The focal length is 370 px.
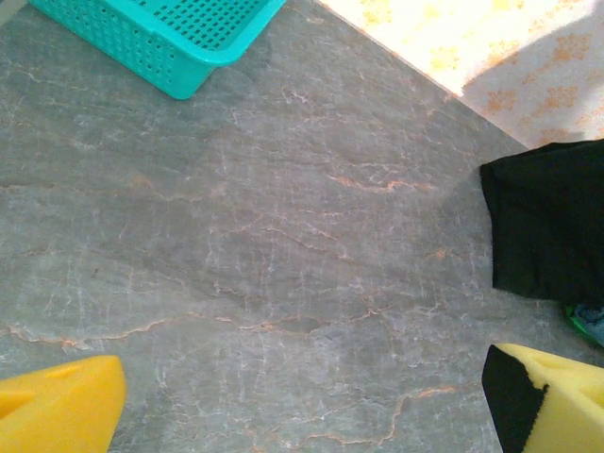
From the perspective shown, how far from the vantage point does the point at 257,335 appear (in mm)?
342

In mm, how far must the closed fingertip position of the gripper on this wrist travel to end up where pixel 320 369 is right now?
283

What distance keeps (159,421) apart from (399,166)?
1.387ft

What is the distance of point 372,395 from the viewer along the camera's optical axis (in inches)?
14.61

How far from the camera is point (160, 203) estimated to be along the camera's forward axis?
0.348 m

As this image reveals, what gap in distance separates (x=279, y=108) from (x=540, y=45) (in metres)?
0.447

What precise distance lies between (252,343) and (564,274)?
1.443 ft

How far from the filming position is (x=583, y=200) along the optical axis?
478 mm

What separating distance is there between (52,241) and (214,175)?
0.516 ft

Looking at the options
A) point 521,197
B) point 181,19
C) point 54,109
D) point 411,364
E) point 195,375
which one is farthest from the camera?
point 521,197

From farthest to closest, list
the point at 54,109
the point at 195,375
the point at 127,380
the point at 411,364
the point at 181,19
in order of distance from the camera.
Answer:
the point at 181,19
the point at 411,364
the point at 54,109
the point at 195,375
the point at 127,380

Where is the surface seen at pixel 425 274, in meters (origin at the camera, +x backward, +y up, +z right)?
(-0.468, -0.059, 0.162)

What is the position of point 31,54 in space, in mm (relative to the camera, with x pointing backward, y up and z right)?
(-345, 163, -250)

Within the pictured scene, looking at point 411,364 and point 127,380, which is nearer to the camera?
point 127,380

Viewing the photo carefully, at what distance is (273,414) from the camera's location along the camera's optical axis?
0.321 m

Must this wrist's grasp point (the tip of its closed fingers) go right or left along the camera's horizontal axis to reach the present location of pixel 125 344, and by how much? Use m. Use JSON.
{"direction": "left", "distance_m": 0.137}

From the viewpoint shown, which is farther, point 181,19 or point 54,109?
point 181,19

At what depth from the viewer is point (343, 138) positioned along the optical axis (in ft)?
1.626

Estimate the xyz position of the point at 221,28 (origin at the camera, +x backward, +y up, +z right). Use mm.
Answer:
(-467, 252, -96)

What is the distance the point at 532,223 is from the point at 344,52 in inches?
14.92

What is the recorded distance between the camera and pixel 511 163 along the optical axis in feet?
1.856

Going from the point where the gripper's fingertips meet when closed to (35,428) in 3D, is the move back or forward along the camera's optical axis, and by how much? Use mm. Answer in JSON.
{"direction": "back", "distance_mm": 32}

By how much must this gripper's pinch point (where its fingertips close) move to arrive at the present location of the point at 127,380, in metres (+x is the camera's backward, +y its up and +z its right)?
(-0.189, -0.083, -0.131)

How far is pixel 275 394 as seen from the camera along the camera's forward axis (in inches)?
12.93

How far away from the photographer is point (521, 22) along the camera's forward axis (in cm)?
56.2

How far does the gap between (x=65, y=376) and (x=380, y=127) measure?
0.525m

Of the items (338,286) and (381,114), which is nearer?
(338,286)
